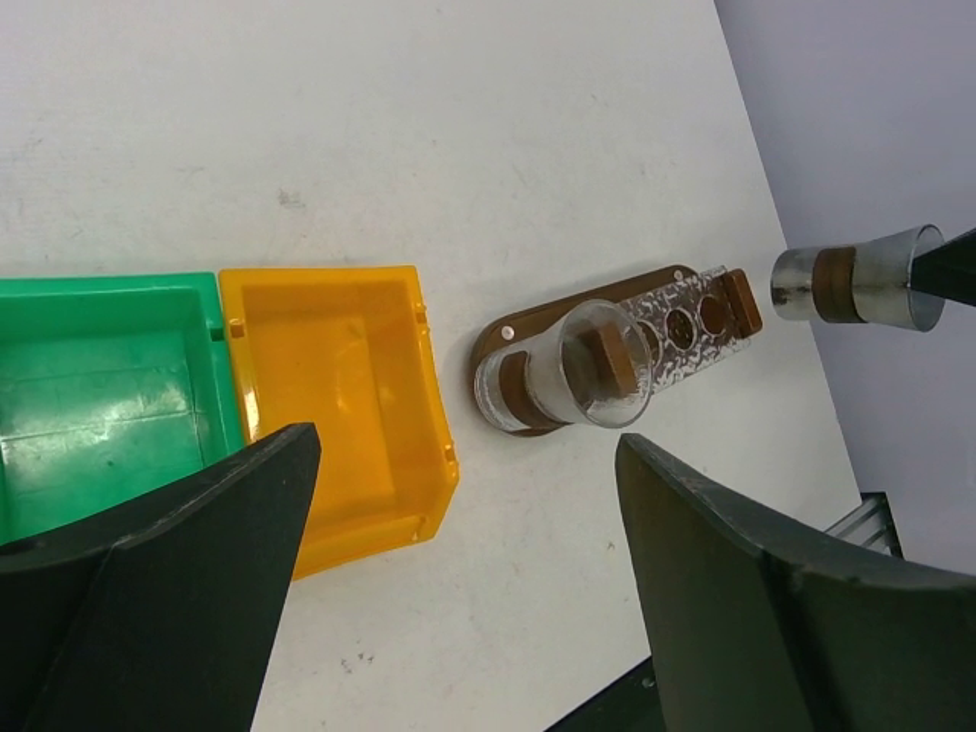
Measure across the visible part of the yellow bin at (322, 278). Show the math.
Actual span ≈ 18.0 cm
Edges: (312, 268), (373, 553)
Span in pixels = √((373 - 312)² + (553 - 268)²) = 291 px
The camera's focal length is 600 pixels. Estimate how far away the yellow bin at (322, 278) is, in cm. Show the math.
Distance from the camera = focal length × actual span / span in pixels = 600 × 18.0 / 291 = 37.1 cm
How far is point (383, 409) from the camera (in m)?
0.425
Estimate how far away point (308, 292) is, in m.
0.356
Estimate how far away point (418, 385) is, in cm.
38.0
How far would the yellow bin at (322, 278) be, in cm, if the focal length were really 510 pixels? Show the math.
Distance from the camera = focal length × actual span / span in pixels = 510 × 18.0 / 291 = 31.5 cm
